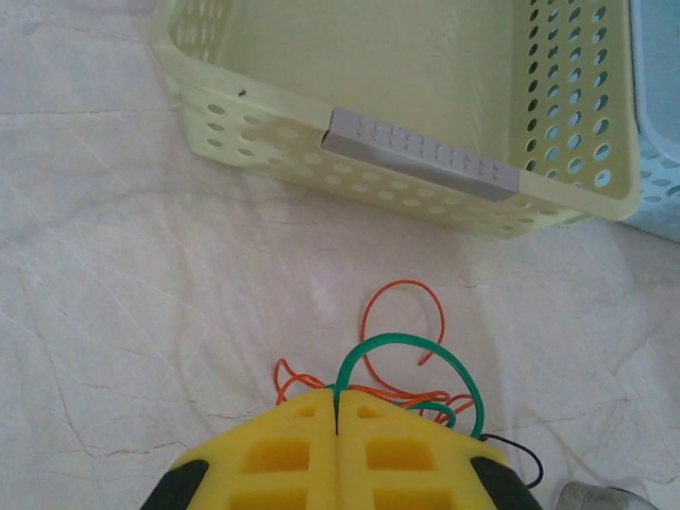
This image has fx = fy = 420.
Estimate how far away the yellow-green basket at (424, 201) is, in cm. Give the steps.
True size ≈ 20.7 cm
Edges: (184, 119), (635, 119)
Size in pixels = 635 - 184 = 451 px
Depth = focal length · true size / size in pixels = 420 · 20.7 / 451 = 19.3 cm
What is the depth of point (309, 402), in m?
0.08
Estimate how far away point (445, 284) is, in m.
0.24
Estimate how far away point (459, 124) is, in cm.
26.6
